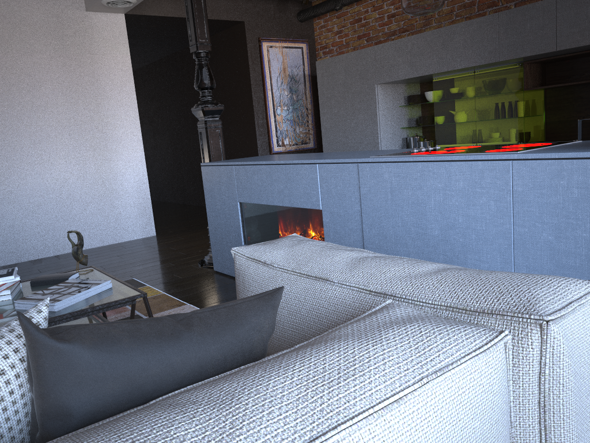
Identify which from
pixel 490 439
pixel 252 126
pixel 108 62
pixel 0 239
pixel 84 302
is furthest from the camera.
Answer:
pixel 252 126

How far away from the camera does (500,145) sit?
2.42 meters

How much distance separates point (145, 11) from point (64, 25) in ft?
2.90

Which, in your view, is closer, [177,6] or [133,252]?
[133,252]

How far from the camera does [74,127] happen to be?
5243mm

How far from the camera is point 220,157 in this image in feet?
13.5

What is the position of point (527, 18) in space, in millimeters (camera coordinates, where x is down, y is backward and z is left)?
(-1604, -3982, -1812)

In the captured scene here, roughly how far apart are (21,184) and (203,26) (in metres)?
2.50

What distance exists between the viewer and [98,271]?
2531mm

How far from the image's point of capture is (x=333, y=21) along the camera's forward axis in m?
6.66

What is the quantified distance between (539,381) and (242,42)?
20.4 feet

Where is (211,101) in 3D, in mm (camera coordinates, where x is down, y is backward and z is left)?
(-970, -4016, 659)

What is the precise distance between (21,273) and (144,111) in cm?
544

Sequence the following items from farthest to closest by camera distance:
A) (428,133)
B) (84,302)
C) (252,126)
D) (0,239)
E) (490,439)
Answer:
(252,126) > (428,133) > (0,239) > (84,302) > (490,439)

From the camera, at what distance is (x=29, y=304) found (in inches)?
79.0

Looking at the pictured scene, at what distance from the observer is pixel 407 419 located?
2.19 ft

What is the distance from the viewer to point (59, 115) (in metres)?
5.15

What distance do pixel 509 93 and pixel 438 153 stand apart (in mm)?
2759

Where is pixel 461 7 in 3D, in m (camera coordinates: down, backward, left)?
(-2.20, -5.18, -1.69)

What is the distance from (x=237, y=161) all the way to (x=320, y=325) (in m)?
2.37

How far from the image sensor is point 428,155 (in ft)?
7.24

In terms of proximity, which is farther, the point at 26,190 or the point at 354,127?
the point at 354,127
